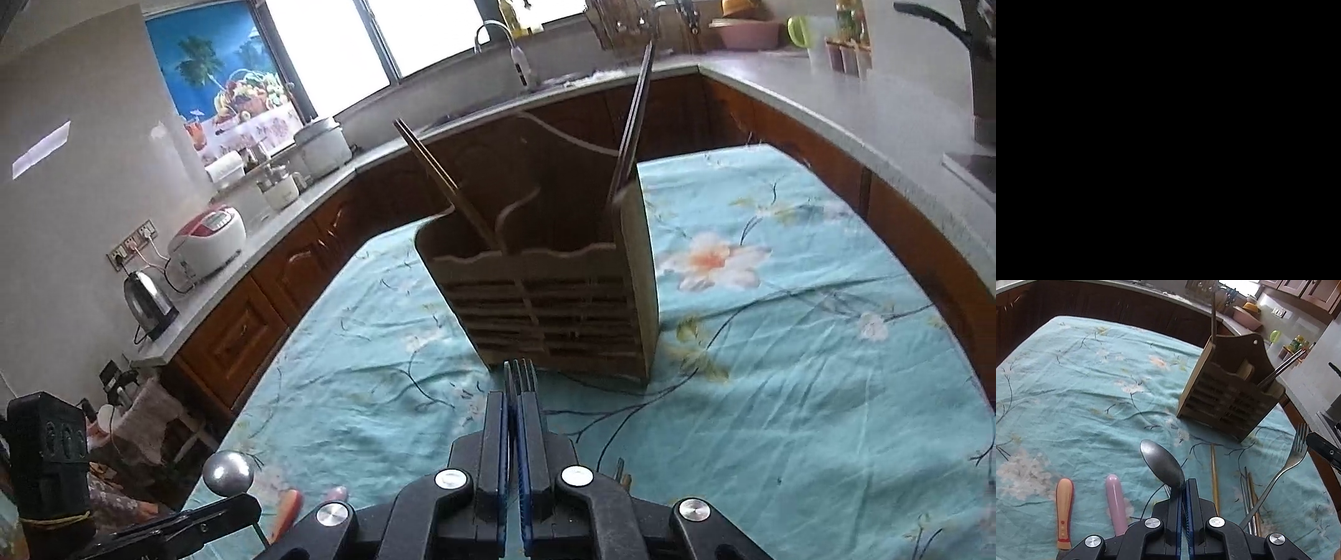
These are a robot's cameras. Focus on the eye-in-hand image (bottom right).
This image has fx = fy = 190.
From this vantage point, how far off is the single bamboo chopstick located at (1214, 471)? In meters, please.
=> About 0.293 m from the camera.
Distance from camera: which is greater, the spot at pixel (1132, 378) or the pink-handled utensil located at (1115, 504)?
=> The spot at pixel (1132, 378) is deeper.
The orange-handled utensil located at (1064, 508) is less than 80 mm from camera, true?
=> no
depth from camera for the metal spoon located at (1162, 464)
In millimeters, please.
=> That's 100 mm.
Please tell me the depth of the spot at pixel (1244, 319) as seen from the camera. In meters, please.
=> The spot at pixel (1244, 319) sits about 1.592 m away.
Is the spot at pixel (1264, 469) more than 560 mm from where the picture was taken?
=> no
